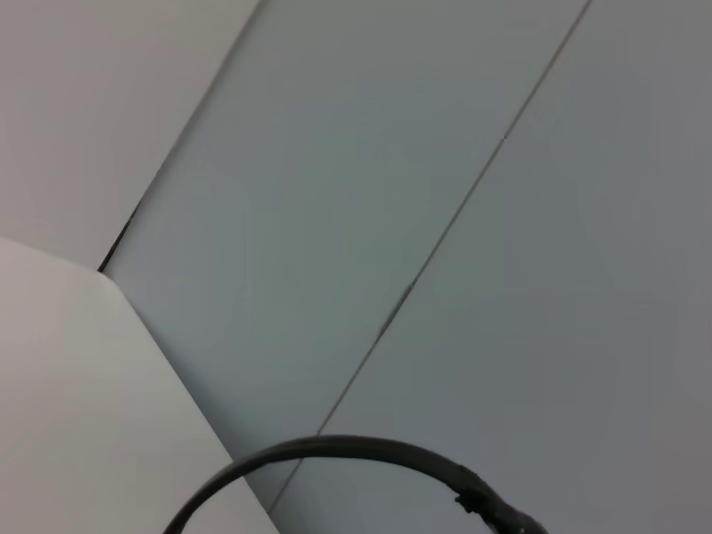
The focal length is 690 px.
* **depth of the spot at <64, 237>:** 0.77 m.
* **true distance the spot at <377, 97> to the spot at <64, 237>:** 0.39 m.
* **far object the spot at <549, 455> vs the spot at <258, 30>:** The spot at <258, 30>.
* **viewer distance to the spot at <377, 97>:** 0.60 m.
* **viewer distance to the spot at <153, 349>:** 0.69 m.
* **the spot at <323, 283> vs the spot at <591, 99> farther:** The spot at <323, 283>.
